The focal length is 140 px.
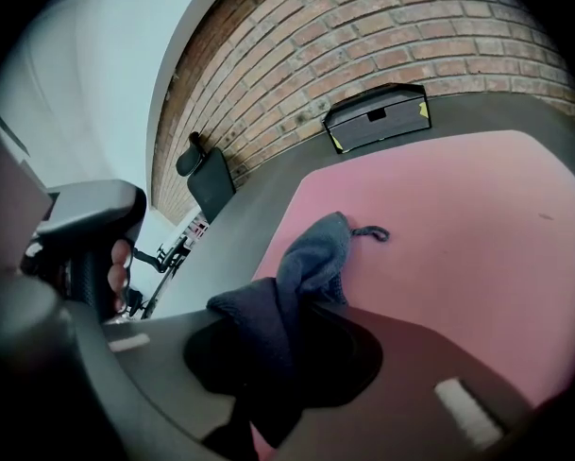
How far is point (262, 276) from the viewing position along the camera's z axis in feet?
0.56

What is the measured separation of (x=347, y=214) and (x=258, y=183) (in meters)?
0.38

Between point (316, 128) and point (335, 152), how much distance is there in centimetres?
27.7

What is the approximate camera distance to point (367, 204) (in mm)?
150

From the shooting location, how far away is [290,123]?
1.611 ft

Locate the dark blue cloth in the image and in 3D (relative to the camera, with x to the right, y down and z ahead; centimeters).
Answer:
(309, 259), at (1.7, 2.3, 11.3)

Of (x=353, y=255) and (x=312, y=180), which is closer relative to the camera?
(x=353, y=255)

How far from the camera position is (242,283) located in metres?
0.18

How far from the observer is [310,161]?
342 millimetres

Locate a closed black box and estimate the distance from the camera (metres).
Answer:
(375, 116), 0.192 metres

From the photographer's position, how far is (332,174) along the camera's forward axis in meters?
0.23

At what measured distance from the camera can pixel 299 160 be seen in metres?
0.39

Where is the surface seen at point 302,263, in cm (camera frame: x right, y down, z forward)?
(1.2, 2.6, 11.1)

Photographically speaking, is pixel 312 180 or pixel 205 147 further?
pixel 205 147

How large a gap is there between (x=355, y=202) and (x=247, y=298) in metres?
0.15

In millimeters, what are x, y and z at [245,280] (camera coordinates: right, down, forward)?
(-56, 68, 185)

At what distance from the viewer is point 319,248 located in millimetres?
117

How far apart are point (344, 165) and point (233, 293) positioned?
254mm

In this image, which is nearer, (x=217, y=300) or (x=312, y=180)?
(x=217, y=300)
